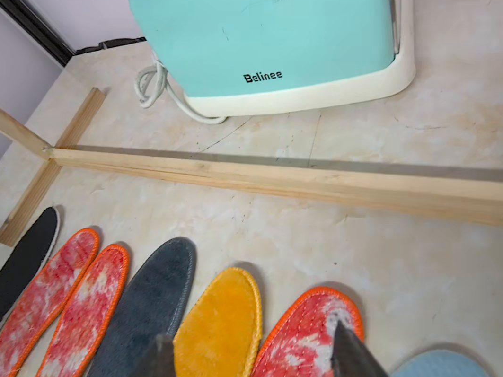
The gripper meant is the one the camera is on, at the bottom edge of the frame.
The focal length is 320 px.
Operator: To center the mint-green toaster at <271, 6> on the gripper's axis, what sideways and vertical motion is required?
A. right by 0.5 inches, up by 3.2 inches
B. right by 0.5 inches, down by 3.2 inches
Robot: A
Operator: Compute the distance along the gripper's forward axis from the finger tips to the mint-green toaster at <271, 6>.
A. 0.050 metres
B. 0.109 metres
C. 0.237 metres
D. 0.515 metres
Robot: C
